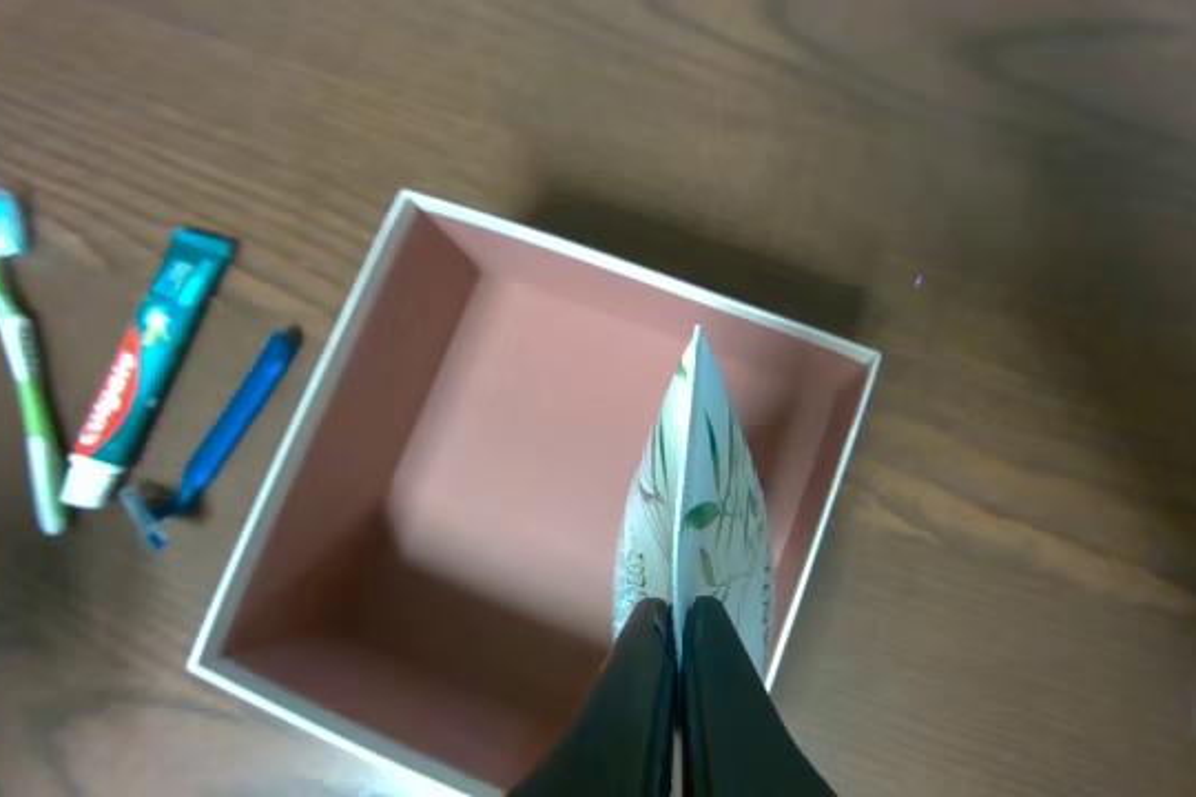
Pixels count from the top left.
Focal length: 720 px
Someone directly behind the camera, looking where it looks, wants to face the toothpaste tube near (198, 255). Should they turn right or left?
left
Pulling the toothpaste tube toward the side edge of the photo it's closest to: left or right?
left
